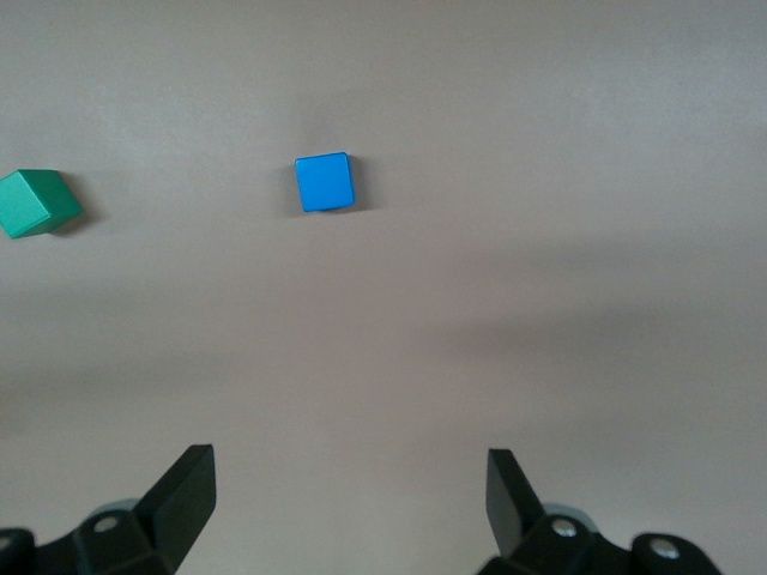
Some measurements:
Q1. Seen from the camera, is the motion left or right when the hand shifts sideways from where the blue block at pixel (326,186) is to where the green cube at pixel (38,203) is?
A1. left

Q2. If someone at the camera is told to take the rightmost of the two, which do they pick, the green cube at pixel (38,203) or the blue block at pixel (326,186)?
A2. the blue block

